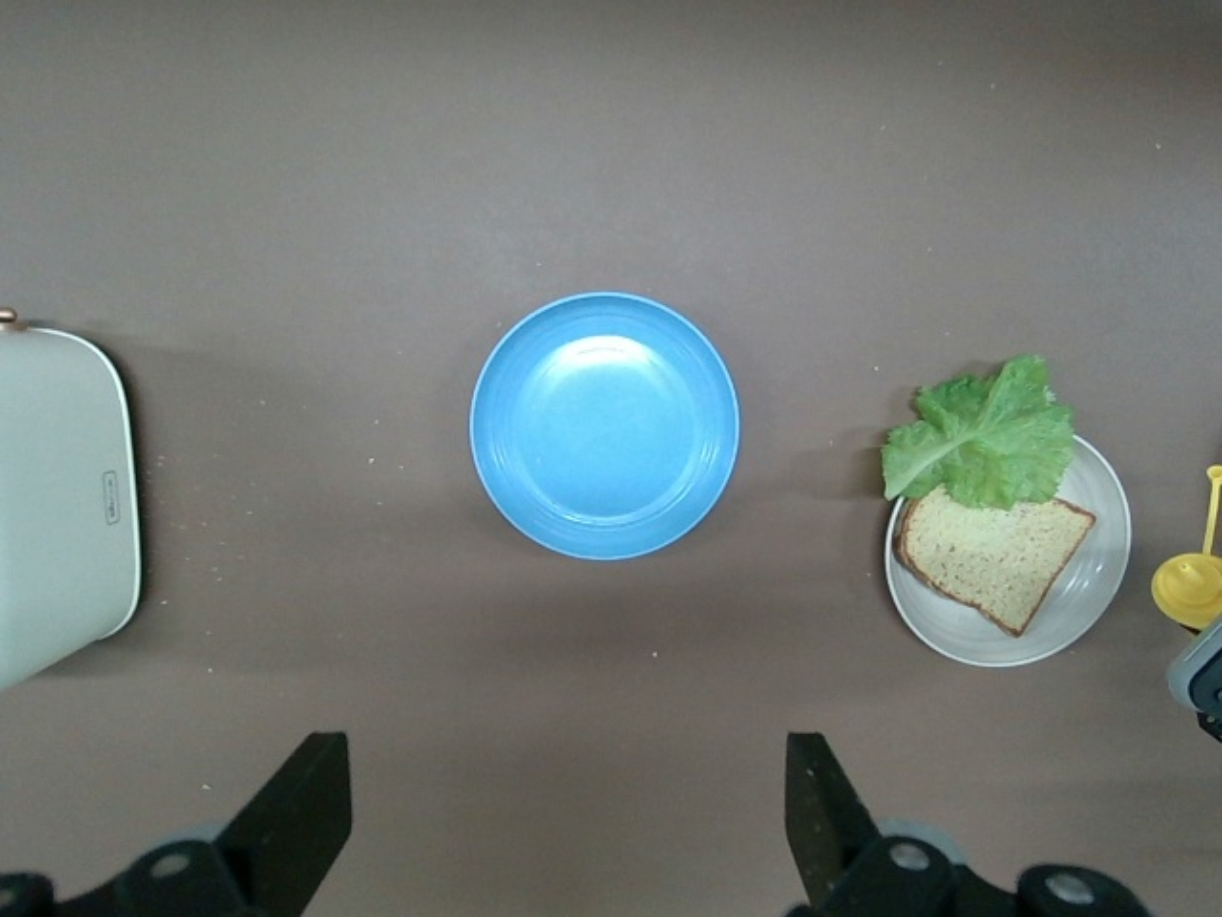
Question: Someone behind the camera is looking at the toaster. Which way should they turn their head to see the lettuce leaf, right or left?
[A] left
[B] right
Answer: B

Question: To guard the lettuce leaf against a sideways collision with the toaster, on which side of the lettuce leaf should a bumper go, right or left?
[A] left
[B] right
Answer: A

